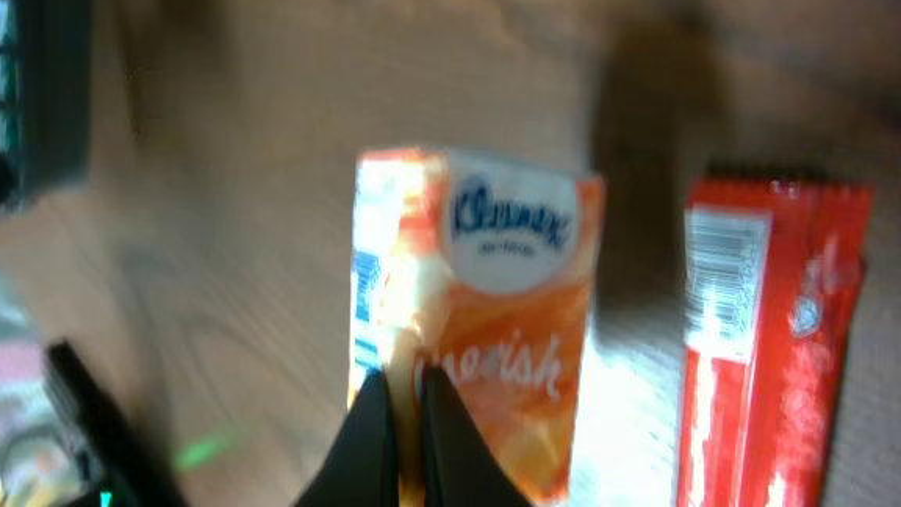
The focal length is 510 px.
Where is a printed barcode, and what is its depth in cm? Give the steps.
Location: (725, 235)
Edges: (711, 354), (728, 215)
Size in the image = √((728 − 711)² + (354 − 215)²) = 140 px
Physical size ≈ 3.3 cm
Distance = focal length × physical size / size in the image = 510 × 3.3 / 140 = 12.0 cm
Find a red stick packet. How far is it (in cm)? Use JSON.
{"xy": [773, 230], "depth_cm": 11.0}
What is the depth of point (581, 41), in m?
0.14
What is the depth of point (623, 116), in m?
0.13
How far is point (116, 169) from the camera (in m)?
0.35
